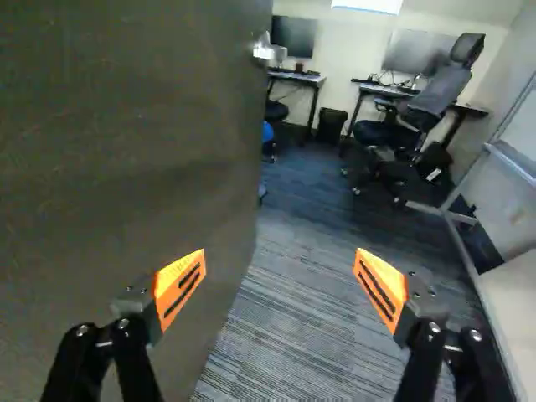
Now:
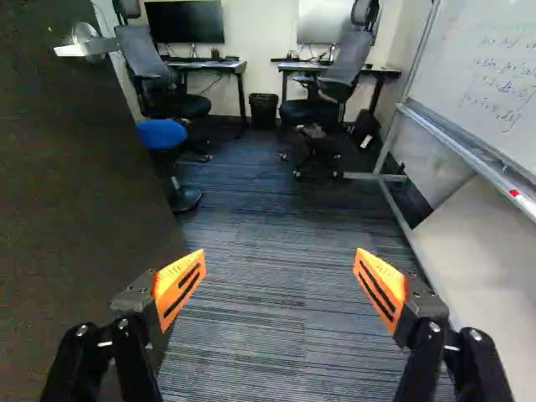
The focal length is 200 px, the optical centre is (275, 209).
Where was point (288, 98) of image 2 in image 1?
[358, 117]
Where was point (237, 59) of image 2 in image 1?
[318, 74]
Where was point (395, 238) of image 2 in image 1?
[458, 280]
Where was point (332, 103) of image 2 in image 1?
[411, 130]
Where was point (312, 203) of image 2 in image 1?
[370, 223]
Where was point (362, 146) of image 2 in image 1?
[428, 178]
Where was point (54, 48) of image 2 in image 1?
[253, 50]
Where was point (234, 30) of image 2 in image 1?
[322, 48]
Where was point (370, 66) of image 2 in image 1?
[455, 101]
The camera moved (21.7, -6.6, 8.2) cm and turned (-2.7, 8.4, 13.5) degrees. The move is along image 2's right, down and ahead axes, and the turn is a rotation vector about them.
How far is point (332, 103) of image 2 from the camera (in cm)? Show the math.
Match in image 1: (411, 130)
Lens distortion: small
Without the rotation = (411, 130) rotated by (2.7, -8.4, -13.5) degrees = (353, 101)
Parallax in x = 353 − 332 = 21 px
Pixels from centre = 353 − 275 = 78 px
Depth = (focal length × move right − pixels from centre × move ahead) ÷ parallax = (200 × 21.7 − 78 × 8.2) ÷ 21 = (4340 − 639.6) ÷ 21 = 3700.4 ÷ 21 = 176.2 cm
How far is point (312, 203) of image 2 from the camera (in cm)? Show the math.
Match in image 1: (370, 223)
Lens distortion: small
Without the rotation = (370, 223) rotated by (2.7, -8.4, -13.5) degrees = (336, 195)
Parallax in x = 336 − 312 = 24 px
Pixels from centre = 336 − 275 = 61 px
Depth = (focal length × move right − pixels from centre × move ahead) ÷ parallax = (200 × 21.7 − 61 × 8.2) ÷ 24 = (4340 − 500.2) ÷ 24 = 3839.8 ÷ 24 = 160.0 cm
